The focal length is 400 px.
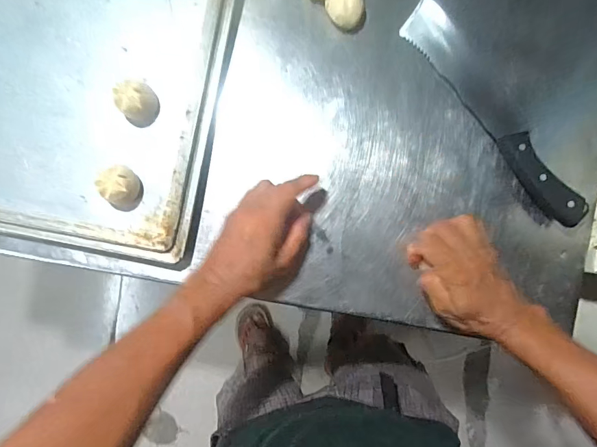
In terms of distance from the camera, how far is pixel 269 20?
45.3 centimetres

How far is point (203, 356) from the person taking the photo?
1.35 metres

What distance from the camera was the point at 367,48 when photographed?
45.4cm

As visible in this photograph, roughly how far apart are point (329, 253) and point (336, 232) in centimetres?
2.5

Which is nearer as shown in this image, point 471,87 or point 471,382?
point 471,87

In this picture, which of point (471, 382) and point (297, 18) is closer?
point (297, 18)

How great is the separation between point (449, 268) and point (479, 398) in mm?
1054

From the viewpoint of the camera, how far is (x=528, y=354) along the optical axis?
1.203 ft

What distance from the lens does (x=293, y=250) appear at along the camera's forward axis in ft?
1.35

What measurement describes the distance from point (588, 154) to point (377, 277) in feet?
0.95

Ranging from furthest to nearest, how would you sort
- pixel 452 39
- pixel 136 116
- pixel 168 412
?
pixel 168 412 > pixel 452 39 > pixel 136 116

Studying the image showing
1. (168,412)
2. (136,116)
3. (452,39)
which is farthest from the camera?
(168,412)

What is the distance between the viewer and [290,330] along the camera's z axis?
48.04 inches

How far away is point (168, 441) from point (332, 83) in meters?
1.20

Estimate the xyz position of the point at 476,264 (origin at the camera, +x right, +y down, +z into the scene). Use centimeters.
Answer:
(18.0, 4.2, 39.6)

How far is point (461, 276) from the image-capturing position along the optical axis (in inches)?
15.42

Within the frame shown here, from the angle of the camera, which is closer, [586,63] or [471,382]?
[586,63]

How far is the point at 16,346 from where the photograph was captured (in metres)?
1.25

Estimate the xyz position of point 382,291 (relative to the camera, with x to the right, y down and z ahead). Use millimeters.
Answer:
(95, 78, 446)

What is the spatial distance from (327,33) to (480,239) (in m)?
0.28

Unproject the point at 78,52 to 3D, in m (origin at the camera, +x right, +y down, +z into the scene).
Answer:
(-0.229, -0.178, 0.426)

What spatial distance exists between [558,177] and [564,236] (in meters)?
0.07

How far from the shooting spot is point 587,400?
1.098 ft
